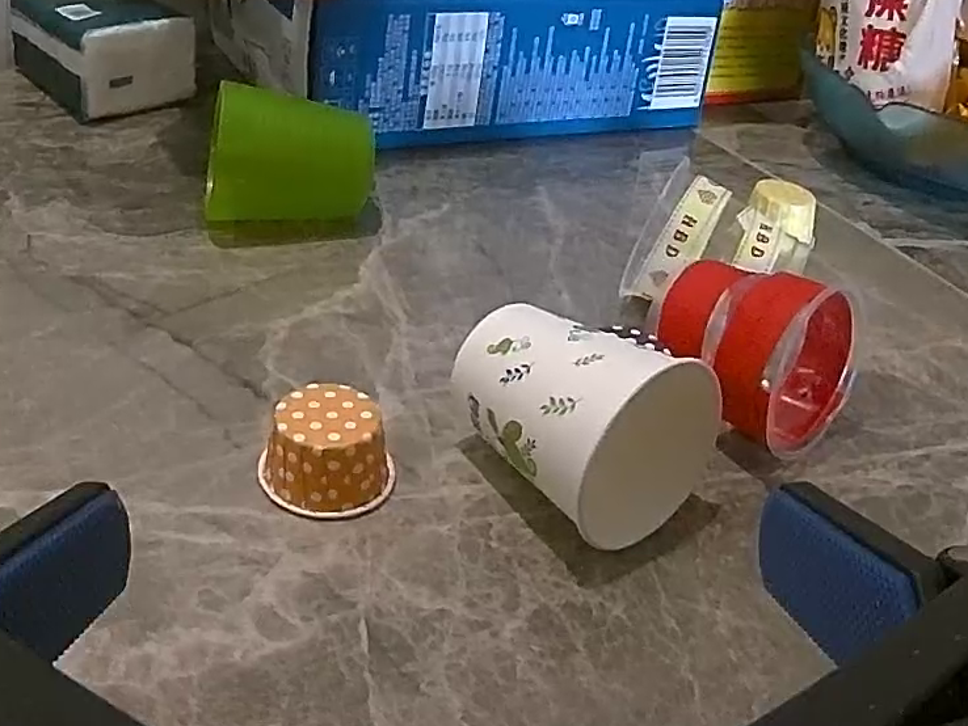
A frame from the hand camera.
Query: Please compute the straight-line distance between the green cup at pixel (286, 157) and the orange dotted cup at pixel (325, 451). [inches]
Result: Roughly 8 inches in a straight line.
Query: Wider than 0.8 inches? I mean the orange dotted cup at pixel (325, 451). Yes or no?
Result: yes
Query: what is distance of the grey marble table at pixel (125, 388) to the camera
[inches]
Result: 15 inches or so.
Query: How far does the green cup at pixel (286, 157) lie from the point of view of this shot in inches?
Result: 19 inches from the camera.
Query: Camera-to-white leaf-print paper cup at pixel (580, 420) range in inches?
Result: 12 inches.
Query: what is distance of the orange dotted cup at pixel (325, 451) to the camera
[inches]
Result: About 13 inches from the camera.
